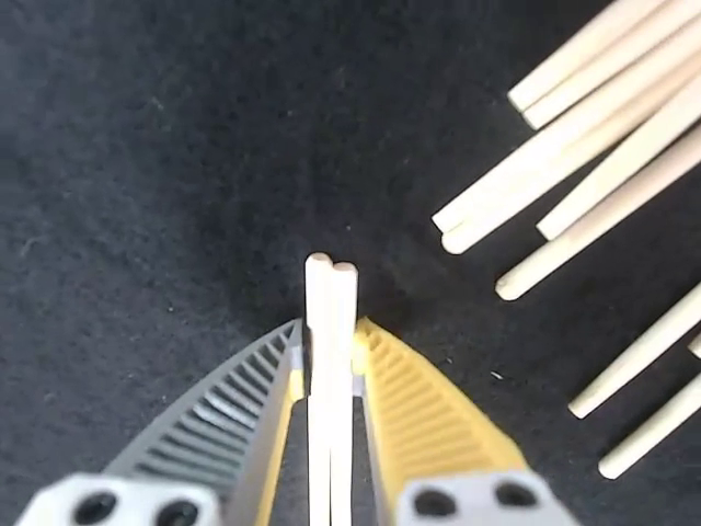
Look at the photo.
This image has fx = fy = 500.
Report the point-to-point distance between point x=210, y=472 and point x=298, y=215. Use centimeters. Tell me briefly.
Estimated: 5.2 cm.

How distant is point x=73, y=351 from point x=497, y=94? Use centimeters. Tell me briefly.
Straight line: 11.1 cm.

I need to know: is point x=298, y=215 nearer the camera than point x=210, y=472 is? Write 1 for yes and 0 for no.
0

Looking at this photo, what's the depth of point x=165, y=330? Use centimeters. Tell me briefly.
Approximately 11.8 cm.

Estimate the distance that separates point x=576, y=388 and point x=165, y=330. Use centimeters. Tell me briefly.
About 10.6 cm, straight-line.

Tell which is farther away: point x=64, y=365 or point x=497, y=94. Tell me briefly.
Probably point x=64, y=365.

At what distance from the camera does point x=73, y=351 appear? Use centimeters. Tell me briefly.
About 12.0 cm.

